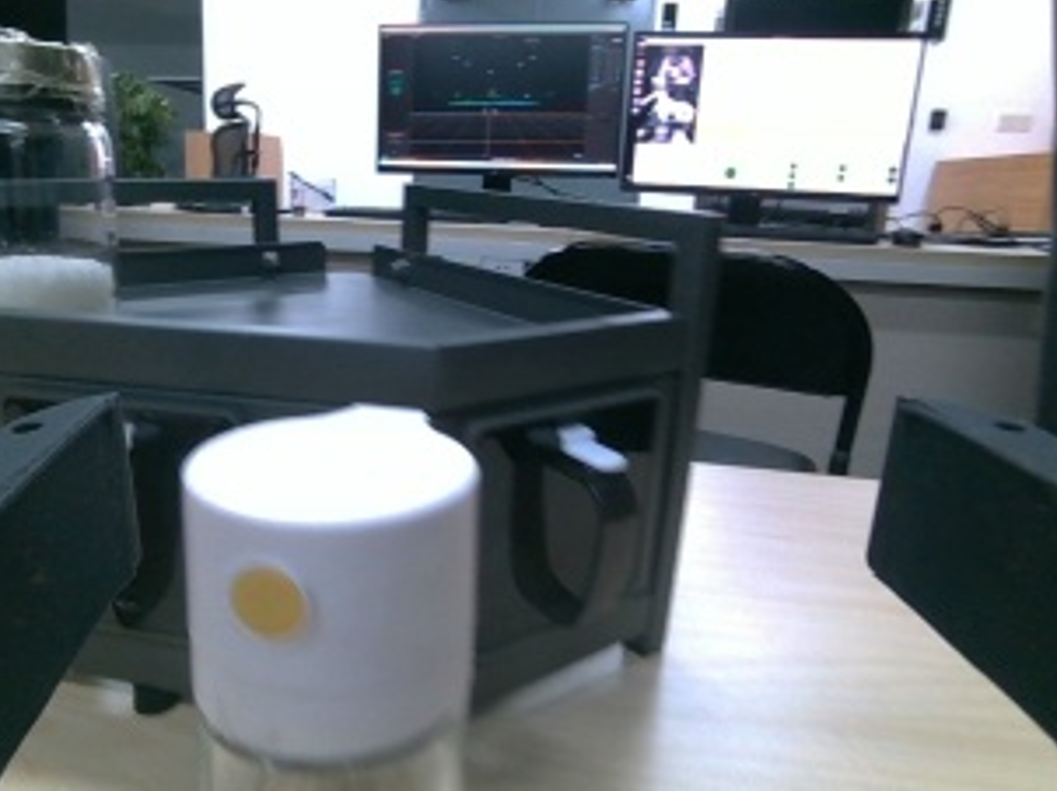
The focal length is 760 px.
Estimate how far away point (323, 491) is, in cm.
12.4
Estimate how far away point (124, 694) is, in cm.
25.3
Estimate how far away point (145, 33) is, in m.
3.91
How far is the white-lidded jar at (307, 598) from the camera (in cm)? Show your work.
Actual size ~ 4.8 cm
Edge pixels: (190, 598), (474, 598)
Size in the image = 474 - 190 = 284 px
Distance = focal length * actual size / size in the image = 760 * 4.8 / 284 = 12.8 cm
